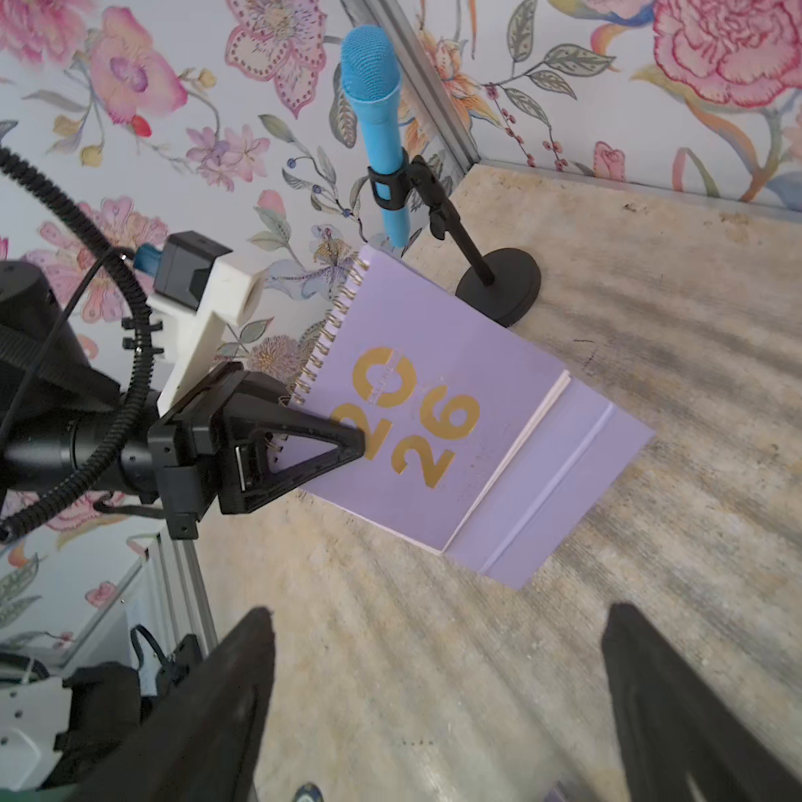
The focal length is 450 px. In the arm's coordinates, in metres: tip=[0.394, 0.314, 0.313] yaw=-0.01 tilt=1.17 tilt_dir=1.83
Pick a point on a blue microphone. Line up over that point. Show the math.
Blue microphone: pixel (368, 59)
Where the gripper would land: (663, 709)
Offset right in the image ≈ -0.063 m
Offset up in the image ≈ 0.372 m
Image right, in the arm's axes = (cos(yaw), sin(yaw)) = (cos(-0.01), sin(-0.01)) = (1.000, -0.010)
Image up, in the arm's axes = (-sin(yaw), cos(yaw)) = (0.010, 1.000)
Move = offset right · image right + offset up · image up = -0.063 · (1.000, -0.010) + 0.372 · (0.010, 1.000) = (-0.059, 0.373) m
New position = tip + move = (0.394, 0.314) + (-0.059, 0.373) = (0.335, 0.687) m
Distance to move = √((-0.059)² + 0.373²) = 0.378 m
Lined up before moving (within 0.02 m)? 0.378 ≥ 0.02, so no
